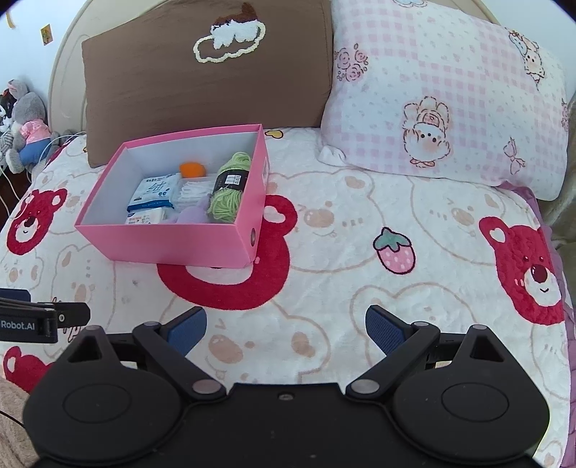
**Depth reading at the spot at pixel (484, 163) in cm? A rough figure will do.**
Roughly 41 cm.

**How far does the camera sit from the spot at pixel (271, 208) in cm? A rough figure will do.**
Roughly 45 cm from the viewpoint.

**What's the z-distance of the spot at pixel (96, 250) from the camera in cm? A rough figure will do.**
Estimated at 43 cm.

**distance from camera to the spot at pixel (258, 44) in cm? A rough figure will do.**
39 cm.

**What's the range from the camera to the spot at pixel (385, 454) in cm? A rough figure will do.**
4 cm.

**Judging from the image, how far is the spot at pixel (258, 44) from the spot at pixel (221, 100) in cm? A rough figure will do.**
roughly 14 cm

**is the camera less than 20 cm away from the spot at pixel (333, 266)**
no

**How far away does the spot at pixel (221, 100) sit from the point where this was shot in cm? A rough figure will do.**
Depth: 48 cm.

